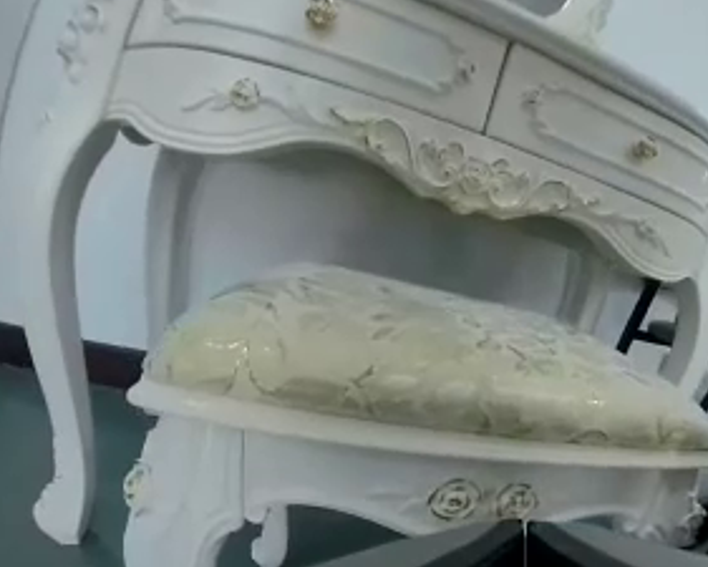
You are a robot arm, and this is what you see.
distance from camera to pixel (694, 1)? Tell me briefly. Roughly 71.8 cm from the viewpoint.
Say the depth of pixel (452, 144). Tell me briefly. It's about 40.5 cm away.
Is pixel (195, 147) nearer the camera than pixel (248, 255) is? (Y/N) Y
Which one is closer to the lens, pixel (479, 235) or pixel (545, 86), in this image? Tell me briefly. That's pixel (545, 86).
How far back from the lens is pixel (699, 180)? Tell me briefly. The depth is 37.7 cm.
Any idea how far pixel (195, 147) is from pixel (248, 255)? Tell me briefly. Somewhere around 47.2 cm.
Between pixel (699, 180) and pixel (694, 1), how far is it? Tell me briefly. That's roughly 93.2 cm.
